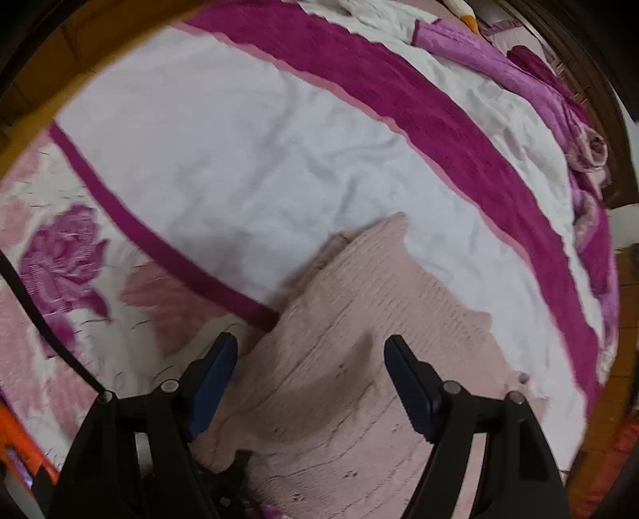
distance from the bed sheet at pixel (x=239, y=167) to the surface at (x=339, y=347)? Approx. 136 mm.
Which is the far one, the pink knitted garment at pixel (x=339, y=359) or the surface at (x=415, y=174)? The surface at (x=415, y=174).
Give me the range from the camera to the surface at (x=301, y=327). Approx. 138 mm.
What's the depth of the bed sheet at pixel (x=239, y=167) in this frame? Approx. 155 mm.
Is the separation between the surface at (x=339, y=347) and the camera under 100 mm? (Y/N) N.
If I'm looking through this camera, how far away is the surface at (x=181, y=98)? Approx. 152 mm.
